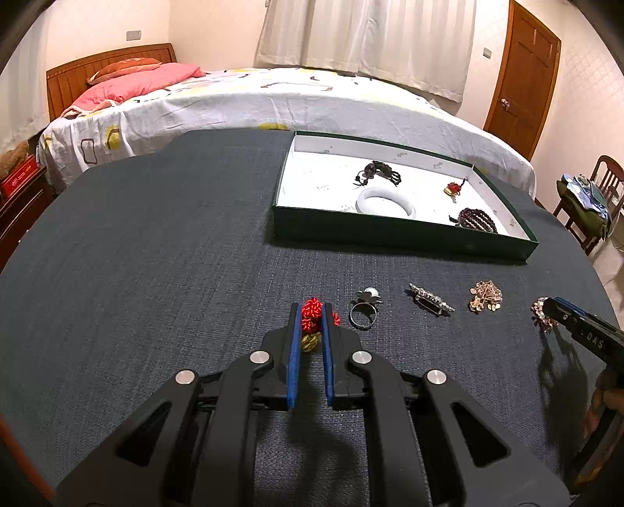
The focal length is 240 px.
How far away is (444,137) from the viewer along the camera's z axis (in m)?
0.496

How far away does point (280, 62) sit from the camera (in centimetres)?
140.7

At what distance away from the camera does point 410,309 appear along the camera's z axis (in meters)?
0.172

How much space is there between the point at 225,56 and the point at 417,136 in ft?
6.127

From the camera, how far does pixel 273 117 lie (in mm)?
509

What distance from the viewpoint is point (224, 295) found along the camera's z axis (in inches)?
6.58

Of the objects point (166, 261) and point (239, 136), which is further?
point (239, 136)

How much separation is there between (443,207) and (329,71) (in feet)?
5.712

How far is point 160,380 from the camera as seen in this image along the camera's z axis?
0.114 metres

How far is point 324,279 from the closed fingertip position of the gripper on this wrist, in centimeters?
5.8

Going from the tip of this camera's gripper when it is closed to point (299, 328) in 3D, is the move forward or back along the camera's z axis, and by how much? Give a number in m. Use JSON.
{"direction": "back", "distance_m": 0.029}

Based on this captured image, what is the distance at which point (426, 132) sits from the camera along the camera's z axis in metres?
0.498

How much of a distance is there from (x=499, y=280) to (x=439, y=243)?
0.293 ft

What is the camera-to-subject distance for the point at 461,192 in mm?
328

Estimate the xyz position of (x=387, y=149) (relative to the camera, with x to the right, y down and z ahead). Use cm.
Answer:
(12.0, -16.5, 34.7)

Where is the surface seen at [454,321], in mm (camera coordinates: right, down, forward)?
(117, 56, 166)

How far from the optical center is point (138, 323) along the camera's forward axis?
13.8 cm

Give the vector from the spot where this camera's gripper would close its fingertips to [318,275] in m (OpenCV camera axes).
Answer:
(0.006, -0.017, 0.058)

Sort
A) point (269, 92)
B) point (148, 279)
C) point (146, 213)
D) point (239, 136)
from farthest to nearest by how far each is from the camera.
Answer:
point (269, 92), point (239, 136), point (146, 213), point (148, 279)

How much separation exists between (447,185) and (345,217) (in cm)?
23.0

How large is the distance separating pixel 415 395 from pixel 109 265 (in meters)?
0.252

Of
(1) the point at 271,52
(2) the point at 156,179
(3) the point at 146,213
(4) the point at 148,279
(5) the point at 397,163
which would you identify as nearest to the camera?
(4) the point at 148,279

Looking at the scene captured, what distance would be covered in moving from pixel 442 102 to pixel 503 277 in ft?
6.723

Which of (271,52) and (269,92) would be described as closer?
(269,92)

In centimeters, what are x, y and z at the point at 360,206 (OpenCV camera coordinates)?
(5.2, -4.9, 25.2)

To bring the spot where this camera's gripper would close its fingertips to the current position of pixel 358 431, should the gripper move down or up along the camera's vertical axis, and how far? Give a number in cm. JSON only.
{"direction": "down", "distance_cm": 6.8}

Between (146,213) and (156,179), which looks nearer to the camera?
(146,213)
